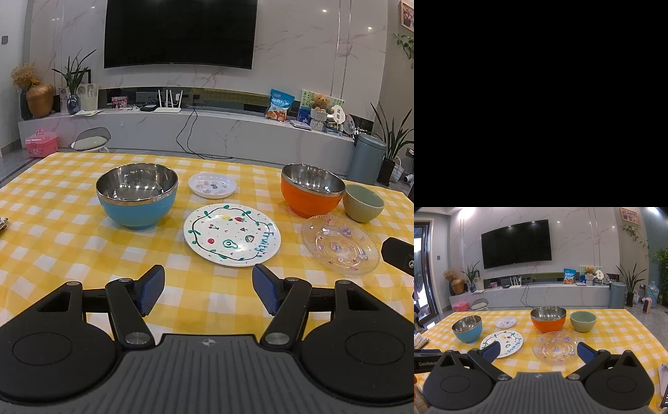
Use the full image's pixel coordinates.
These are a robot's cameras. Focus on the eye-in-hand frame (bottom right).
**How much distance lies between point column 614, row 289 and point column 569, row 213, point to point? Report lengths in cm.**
Around 132 cm

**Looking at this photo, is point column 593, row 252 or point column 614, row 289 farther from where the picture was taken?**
Point column 593, row 252

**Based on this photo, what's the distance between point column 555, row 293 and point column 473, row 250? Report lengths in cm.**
Around 172 cm

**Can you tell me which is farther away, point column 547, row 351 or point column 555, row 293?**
Point column 555, row 293

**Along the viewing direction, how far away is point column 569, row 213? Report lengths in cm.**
Around 130 cm

